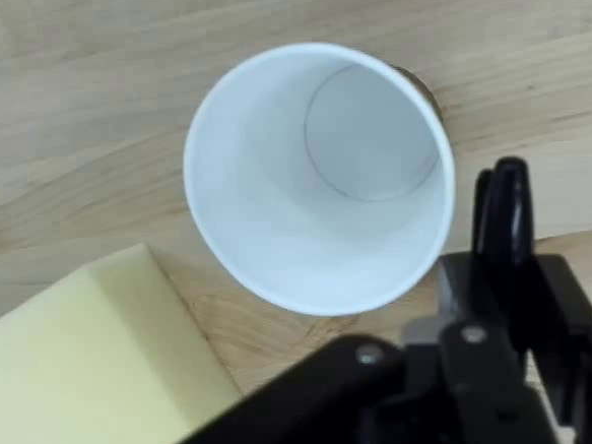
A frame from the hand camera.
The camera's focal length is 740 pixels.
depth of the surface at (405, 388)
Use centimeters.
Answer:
11.9 centimeters.
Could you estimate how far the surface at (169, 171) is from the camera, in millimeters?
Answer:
373 millimeters.
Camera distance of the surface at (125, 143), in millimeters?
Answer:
375 millimeters.
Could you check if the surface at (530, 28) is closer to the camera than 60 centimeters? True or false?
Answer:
True.
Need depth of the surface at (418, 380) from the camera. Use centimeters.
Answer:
12.1 centimeters.
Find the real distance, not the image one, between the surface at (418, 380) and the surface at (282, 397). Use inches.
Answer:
1.0 inches.
